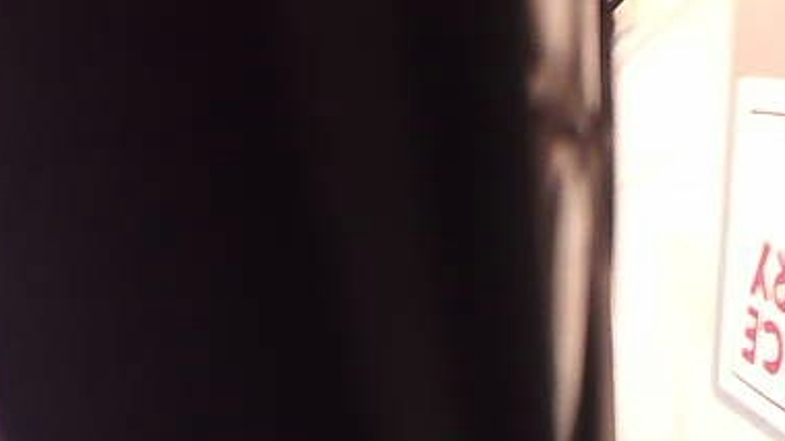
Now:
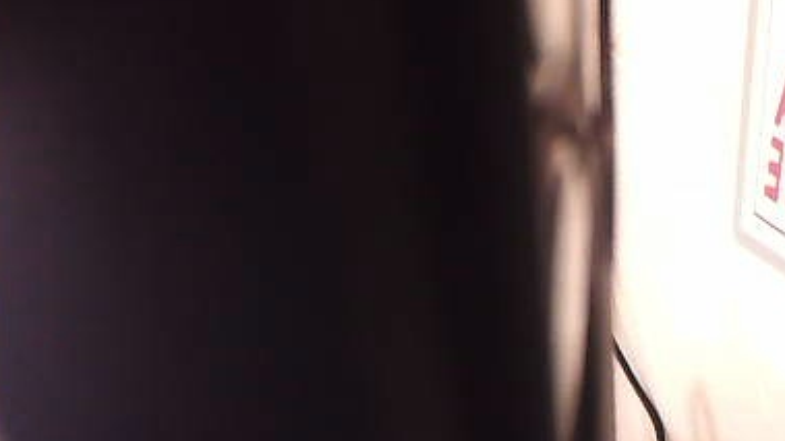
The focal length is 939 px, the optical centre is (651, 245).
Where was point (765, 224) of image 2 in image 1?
[743, 384]
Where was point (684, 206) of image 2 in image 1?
[656, 352]
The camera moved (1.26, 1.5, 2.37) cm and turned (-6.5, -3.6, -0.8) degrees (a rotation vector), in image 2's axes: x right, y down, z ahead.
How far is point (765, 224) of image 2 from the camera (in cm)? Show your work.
Match in image 1: (743, 384)
Lens distortion: small
With the camera's turn undone = (743, 384) rotated by (6.5, 3.6, 0.8) degrees = (801, 279)
Parallax in y = 279 - 224 = 55 px
Pixels from centre = 279 - 245 = 34 px
Depth = (focal length * move down - pixels from centre * move ahead) / parallax = (939 * 1.5 - 34 * 2.37) / 55 = (1408.5 - 80.58) / 55 = 1327.92 / 55 = 24.1 cm
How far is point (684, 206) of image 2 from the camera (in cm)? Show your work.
Match in image 1: (656, 352)
Lens distortion: small
With the camera's turn undone = (656, 352) rotated by (6.5, 3.6, 0.8) degrees = (714, 246)
Parallax in y = 246 - 206 = 40 px
Pixels from centre = 246 - 245 = 1 px
Depth = (focal length * move down - pixels from centre * move ahead) / parallax = (939 * 1.5 - 1 * 2.37) / 40 = (1408.5 - 2.37) / 40 = 1406.13 / 40 = 35.2 cm
